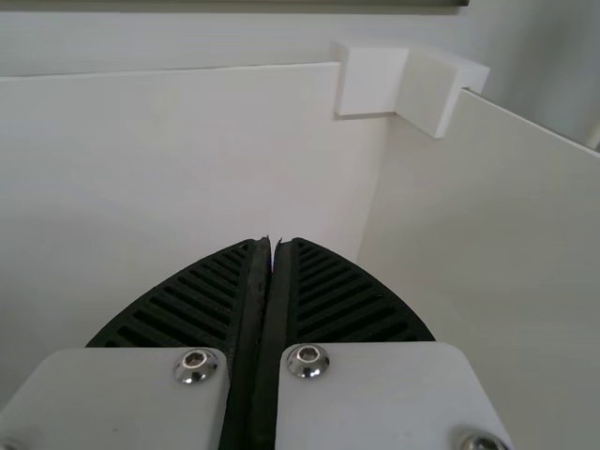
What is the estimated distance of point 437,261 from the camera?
36.6cm

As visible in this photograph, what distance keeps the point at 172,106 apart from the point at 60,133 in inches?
3.36

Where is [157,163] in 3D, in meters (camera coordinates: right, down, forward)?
(-0.125, -0.053, 0.321)

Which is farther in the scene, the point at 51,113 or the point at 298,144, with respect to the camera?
the point at 298,144

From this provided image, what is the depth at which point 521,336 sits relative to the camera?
0.957ft

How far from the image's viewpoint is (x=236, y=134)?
334 millimetres

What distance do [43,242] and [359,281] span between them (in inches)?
13.08

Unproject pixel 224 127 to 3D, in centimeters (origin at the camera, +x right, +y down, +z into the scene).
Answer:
(-6.7, -8.5, 32.6)

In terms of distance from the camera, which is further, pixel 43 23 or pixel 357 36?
pixel 357 36

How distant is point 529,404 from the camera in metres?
0.296

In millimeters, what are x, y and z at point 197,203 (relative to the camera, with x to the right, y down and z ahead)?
(-102, -20, 362)

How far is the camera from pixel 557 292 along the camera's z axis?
0.845ft

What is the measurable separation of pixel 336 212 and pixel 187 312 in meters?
0.368

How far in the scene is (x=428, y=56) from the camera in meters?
0.318

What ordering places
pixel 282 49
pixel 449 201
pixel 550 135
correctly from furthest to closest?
pixel 282 49, pixel 449 201, pixel 550 135

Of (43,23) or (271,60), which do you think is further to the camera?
(271,60)

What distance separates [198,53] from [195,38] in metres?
0.017

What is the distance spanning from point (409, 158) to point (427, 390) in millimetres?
344

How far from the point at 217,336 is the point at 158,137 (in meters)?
0.267

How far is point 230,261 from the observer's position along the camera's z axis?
0.345ft

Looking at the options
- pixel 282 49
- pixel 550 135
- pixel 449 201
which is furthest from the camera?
pixel 282 49

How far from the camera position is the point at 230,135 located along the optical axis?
33.2 cm

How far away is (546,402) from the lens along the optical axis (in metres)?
0.282
